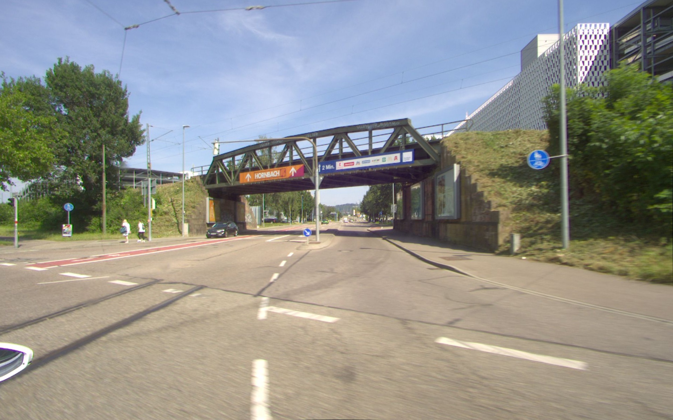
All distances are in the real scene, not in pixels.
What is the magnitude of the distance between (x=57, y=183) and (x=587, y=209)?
42.4 metres

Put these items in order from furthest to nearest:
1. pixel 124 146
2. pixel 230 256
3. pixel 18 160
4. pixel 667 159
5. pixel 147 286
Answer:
pixel 124 146 → pixel 18 160 → pixel 230 256 → pixel 667 159 → pixel 147 286

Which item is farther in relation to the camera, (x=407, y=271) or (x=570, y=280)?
(x=407, y=271)

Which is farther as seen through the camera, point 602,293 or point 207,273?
point 207,273

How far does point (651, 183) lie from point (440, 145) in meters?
12.0

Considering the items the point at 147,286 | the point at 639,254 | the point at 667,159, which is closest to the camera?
the point at 147,286

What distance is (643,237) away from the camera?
9957mm

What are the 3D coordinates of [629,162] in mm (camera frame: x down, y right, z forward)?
(-1719, 9747, 11490)

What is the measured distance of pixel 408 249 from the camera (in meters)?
17.0

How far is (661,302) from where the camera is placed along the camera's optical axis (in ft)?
20.6

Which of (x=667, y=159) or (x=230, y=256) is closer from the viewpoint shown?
(x=667, y=159)

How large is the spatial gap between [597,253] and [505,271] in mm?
2654

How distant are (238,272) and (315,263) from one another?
310 cm

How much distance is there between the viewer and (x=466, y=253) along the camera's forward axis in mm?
14413

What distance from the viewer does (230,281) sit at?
332 inches

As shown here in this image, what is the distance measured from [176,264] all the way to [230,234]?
70.2ft

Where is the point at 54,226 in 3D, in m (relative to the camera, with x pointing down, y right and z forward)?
(1.21, -35.52, 43.33)

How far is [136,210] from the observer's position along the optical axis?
34684 mm

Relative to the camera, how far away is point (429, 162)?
24.2 meters

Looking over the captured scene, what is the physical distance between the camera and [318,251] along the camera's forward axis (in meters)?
16.8

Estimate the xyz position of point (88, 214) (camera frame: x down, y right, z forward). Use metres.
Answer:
(-0.18, -30.07, 41.63)

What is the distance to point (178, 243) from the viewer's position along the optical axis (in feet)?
78.0

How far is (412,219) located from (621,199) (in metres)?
18.4
